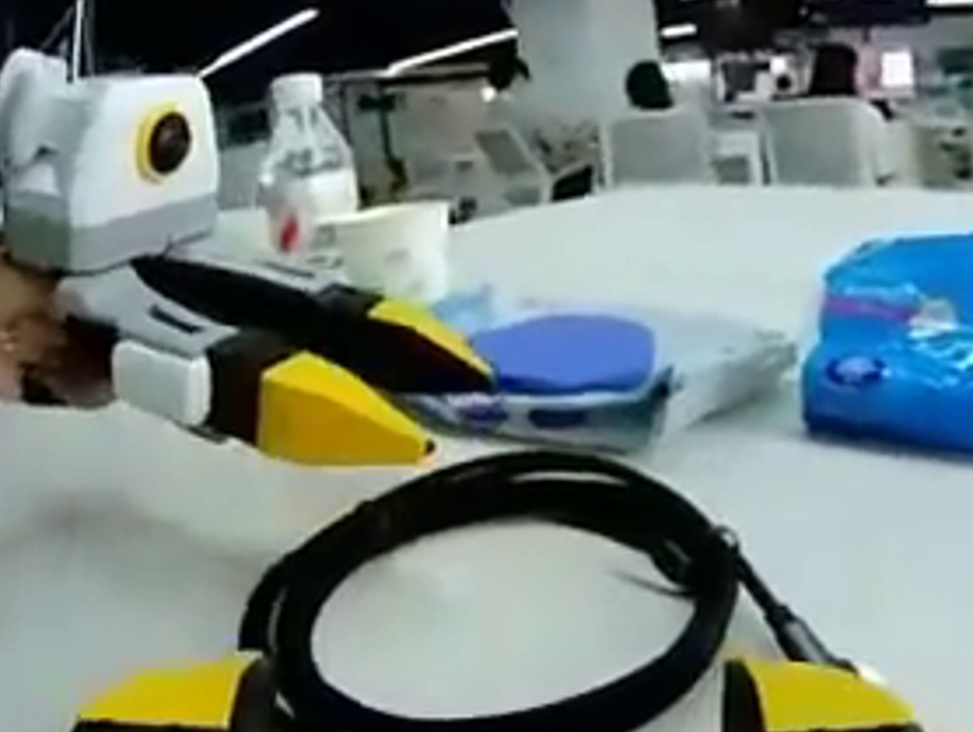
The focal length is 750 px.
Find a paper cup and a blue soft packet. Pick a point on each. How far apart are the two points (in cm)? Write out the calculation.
Paper cup: at (390, 253), depth ≈ 42.0 cm
Blue soft packet: at (964, 341), depth ≈ 22.8 cm
Difference in the image plane ≈ 23.1 cm
Depth difference = 42.0 - 22.8 = 19.2 cm
Total distance = sqrt(difference in the image plane^2 + depth difference^2) = sqrt(23.1^2 + 19.2^2) = 30.0 cm
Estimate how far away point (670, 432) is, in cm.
27.4
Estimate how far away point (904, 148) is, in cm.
281.1
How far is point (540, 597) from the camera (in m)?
0.196
